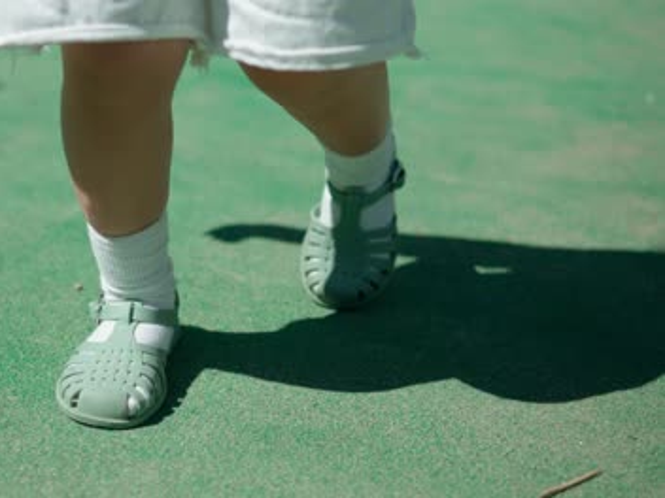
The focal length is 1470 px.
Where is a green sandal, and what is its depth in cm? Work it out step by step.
Position in the image: (350, 249)
Edge pixels: (325, 306), (393, 161)
Size in pixels = sqrt((393 - 325)**2 + (306 - 161)**2) = 160 px
Real size ~ 10.7 cm
Depth = focal length * real size / size in pixels = 1470 * 10.7 / 160 = 98.3 cm
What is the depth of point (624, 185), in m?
1.185
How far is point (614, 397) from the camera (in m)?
0.877
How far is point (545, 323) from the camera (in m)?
0.959
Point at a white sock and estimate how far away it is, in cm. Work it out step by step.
Position in the image: (136, 278)
Edge pixels: (131, 234), (148, 344)
Size in pixels = sqrt((148 - 131)**2 + (344 - 234)**2) = 111 px
Real size ~ 6.7 cm
Depth = focal length * real size / size in pixels = 1470 * 6.7 / 111 = 88.7 cm
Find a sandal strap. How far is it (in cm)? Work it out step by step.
Position in the image: (133, 314)
Edge pixels: (91, 308), (176, 317)
Size in pixels = sqrt((176 - 91)**2 + (317 - 308)**2) = 85 px
Real size ~ 5.2 cm
Depth = focal length * real size / size in pixels = 1470 * 5.2 / 85 = 89.9 cm
